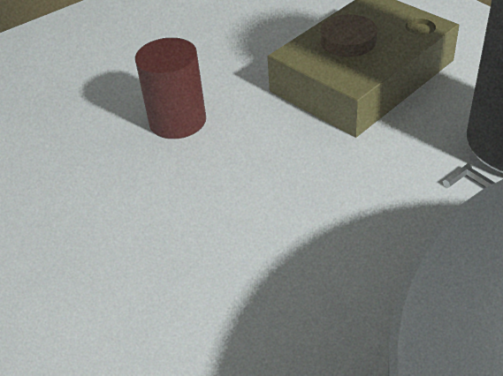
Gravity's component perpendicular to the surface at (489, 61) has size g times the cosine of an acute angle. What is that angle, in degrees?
90°
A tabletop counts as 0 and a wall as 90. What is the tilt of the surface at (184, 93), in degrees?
90°
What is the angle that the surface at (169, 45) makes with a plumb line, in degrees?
90°
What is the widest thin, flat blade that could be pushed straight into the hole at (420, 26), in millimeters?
16 millimeters
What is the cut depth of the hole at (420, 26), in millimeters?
3 millimeters
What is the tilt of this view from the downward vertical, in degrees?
45°
